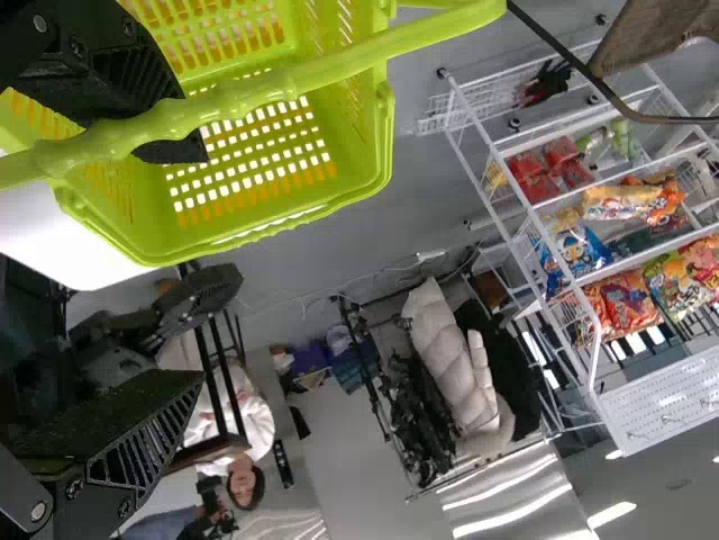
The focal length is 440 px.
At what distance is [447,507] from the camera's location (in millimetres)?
3390

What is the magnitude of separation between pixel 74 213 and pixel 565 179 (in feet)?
5.517

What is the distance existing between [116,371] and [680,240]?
1567 mm

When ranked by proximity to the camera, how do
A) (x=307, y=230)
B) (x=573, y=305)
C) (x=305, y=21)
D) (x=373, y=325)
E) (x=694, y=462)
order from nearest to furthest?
(x=305, y=21), (x=573, y=305), (x=307, y=230), (x=373, y=325), (x=694, y=462)

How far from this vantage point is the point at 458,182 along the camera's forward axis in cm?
257.7

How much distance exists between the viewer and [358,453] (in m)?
4.437

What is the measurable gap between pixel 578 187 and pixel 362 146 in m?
1.397

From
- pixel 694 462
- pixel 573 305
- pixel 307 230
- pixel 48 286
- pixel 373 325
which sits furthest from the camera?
pixel 694 462

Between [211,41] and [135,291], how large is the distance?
2.276 m

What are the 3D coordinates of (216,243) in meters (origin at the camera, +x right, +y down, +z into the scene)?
(-0.142, -0.022, 0.441)

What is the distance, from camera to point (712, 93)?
2664 millimetres

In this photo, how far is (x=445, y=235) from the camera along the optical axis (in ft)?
10.407

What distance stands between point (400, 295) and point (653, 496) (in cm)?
376.5

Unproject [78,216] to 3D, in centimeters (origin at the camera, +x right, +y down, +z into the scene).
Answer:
(-20.2, -3.5, 31.5)

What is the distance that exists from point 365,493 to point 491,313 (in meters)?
2.133

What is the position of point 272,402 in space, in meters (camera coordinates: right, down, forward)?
(-0.730, 1.156, 3.733)

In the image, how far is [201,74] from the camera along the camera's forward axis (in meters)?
0.474

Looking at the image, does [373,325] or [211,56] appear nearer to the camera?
[211,56]

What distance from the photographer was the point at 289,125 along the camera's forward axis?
47.1 centimetres

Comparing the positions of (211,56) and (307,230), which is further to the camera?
(307,230)

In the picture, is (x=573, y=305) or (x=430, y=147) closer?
(x=573, y=305)

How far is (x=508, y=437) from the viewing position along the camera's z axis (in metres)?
3.096

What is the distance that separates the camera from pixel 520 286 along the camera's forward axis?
12.699 ft
